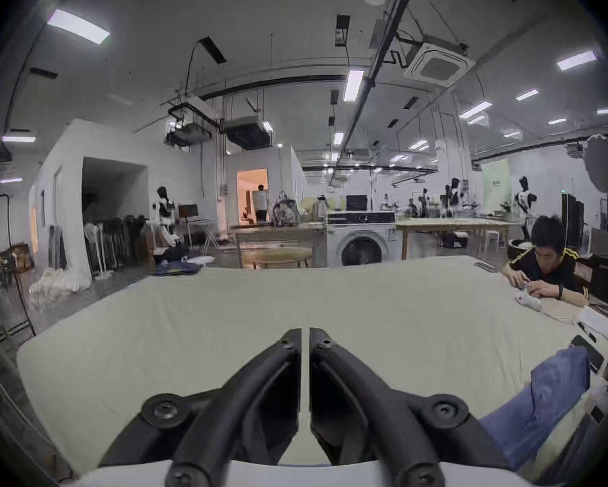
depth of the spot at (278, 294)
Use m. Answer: 0.75
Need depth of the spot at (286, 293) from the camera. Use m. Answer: 0.76
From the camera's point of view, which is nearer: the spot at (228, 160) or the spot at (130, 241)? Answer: spot at (130, 241)
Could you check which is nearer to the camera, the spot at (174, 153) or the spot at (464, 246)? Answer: spot at (464, 246)
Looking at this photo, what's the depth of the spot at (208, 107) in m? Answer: 3.40
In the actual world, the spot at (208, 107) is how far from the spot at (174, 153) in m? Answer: 2.16
